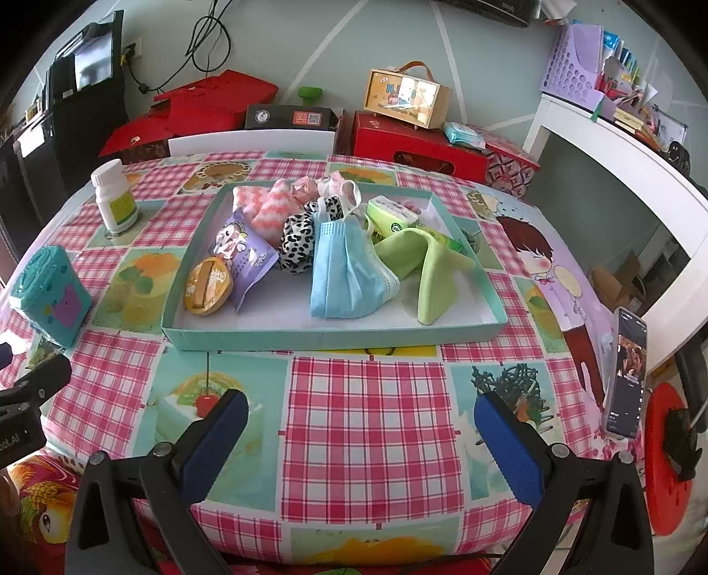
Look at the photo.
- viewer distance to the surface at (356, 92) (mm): 614
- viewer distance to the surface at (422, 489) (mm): 152
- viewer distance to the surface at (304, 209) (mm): 270
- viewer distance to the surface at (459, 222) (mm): 372
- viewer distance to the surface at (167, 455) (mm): 58
